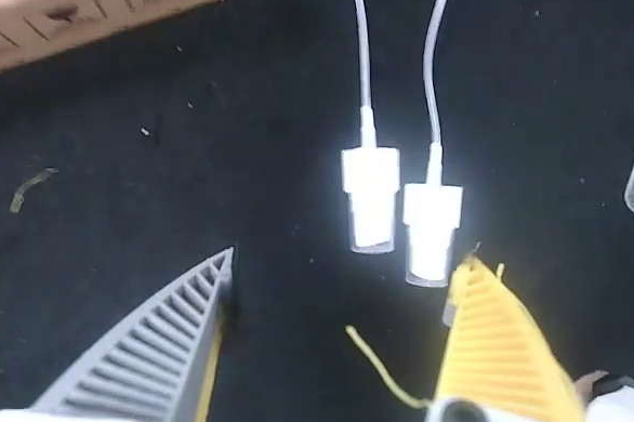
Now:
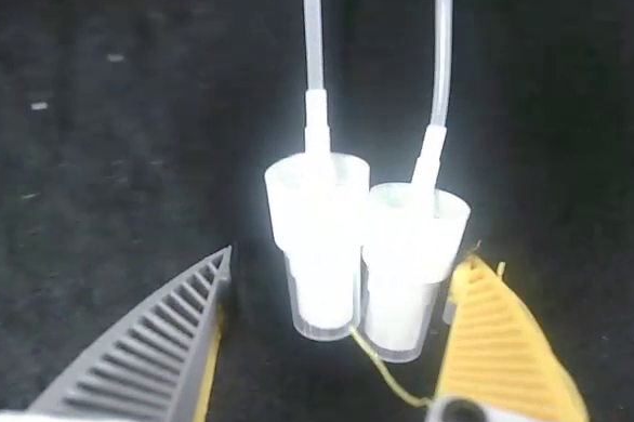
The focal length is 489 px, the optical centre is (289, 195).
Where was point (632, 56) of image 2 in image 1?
[474, 112]
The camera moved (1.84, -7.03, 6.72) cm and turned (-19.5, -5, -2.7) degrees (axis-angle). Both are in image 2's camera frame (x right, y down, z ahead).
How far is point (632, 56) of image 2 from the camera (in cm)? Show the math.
In image 1: (474, 112)
Lens distortion: small
With the camera's turn undone = (474, 112) rotated by (19.5, 5, 2.7) degrees = (562, -73)
Disparity in y = -73 − 56 = -129 px
Pixels from centre = -73 − 195 = -268 px
Depth = (focal length × move down − pixels from centre × move ahead) / disparity = (489 × (-7.03) − (-268) × 6.72) / (-129) = (-3437.67 − (-1800.96)) / (-129) = -1636.71 / (-129) = 12.7 cm
